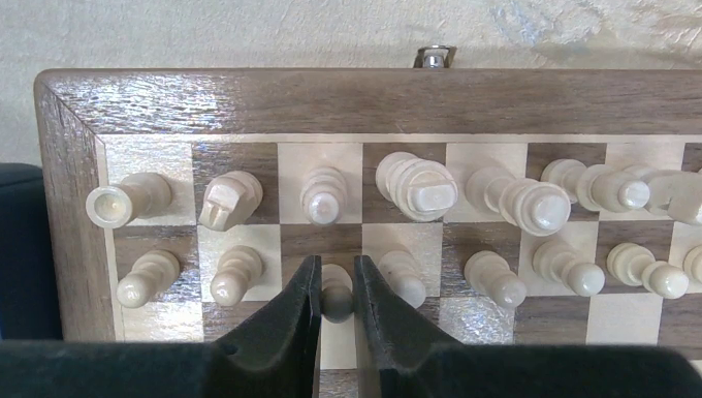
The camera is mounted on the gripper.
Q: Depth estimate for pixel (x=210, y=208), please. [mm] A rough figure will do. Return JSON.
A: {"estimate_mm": 125}
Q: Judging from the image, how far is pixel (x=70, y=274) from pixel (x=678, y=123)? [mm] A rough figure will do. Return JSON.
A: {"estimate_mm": 234}
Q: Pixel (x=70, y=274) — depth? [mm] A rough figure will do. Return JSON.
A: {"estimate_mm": 163}
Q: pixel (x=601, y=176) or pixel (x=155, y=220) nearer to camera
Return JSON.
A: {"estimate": "pixel (x=601, y=176)"}
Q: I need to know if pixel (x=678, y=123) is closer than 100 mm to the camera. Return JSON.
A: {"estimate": false}
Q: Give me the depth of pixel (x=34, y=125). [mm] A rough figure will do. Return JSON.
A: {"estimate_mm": 177}
